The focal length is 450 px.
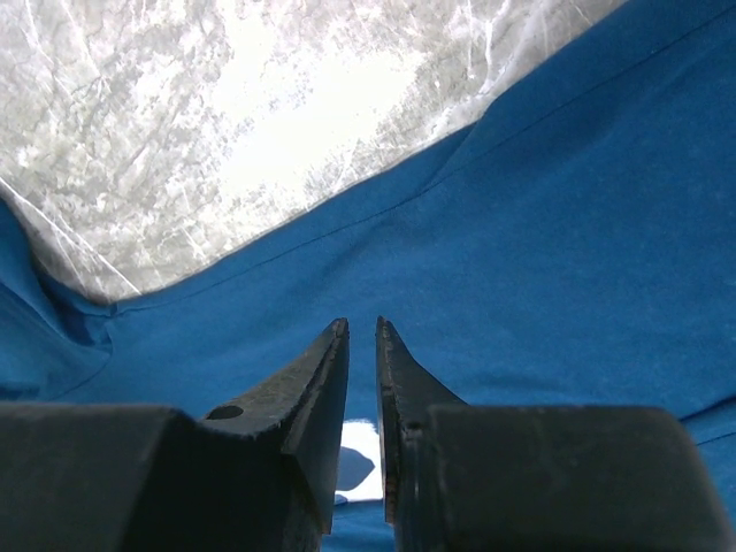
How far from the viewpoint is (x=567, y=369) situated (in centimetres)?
22.9

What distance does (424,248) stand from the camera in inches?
8.44

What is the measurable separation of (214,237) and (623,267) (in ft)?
0.66

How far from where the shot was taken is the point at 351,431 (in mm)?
297

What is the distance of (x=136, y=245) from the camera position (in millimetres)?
262

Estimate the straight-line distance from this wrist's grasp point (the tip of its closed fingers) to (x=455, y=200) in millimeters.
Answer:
80

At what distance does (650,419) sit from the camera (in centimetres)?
3.4

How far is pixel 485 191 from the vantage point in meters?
0.19

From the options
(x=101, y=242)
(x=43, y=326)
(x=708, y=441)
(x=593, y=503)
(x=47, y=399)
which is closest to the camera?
(x=593, y=503)

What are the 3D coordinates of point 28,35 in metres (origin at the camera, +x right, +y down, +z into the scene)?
(-0.163, -0.112, 0.210)

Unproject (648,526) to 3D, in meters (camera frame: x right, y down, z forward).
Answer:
(0.017, 0.016, 0.029)

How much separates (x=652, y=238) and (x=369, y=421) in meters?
0.19

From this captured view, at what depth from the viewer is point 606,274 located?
19.7cm

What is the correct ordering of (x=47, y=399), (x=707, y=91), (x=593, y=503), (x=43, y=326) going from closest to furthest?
1. (x=593, y=503)
2. (x=707, y=91)
3. (x=43, y=326)
4. (x=47, y=399)

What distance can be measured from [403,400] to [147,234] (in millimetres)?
225

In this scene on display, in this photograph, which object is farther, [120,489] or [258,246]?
[258,246]

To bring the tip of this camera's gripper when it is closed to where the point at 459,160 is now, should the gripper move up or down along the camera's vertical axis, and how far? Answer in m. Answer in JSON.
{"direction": "up", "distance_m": 0.065}

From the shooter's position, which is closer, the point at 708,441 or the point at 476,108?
the point at 476,108

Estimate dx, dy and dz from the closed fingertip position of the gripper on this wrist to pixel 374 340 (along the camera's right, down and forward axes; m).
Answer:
(0.004, 0.019, 0.104)

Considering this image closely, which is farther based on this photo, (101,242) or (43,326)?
(43,326)

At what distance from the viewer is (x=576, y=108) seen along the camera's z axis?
16.6 centimetres

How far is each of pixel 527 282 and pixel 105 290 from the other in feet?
0.85

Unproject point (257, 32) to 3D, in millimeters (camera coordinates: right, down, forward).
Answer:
(-49, -98, 183)

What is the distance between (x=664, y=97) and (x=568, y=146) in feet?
0.11

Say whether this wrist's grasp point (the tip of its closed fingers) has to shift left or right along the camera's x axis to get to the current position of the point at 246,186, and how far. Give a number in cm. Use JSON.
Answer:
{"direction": "left", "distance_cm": 5.9}

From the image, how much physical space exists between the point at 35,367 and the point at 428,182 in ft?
1.17

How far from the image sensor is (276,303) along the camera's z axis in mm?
256
